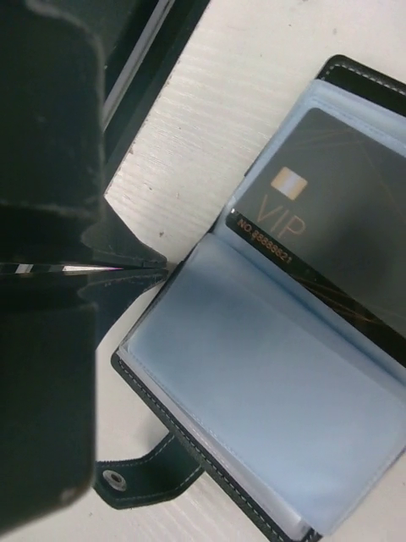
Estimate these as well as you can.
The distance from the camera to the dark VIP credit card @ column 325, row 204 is 11.6 cm.
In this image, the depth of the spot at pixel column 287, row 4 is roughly 14.2 cm.
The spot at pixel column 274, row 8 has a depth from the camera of 14.4 cm.
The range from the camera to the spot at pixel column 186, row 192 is 15.2 cm.
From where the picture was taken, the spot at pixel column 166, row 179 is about 15.6 cm away.
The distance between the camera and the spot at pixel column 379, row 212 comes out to 10.9 cm.
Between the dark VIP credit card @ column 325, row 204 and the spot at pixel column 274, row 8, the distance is 9.7 cm.
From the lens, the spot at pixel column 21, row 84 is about 2.9 cm away.
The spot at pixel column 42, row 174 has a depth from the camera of 3.0 cm.
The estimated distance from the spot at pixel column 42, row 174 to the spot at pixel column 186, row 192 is 12.5 cm.
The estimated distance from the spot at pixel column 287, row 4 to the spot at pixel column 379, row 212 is 10.4 cm.
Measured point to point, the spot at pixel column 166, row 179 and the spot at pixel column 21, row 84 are 13.0 cm apart.
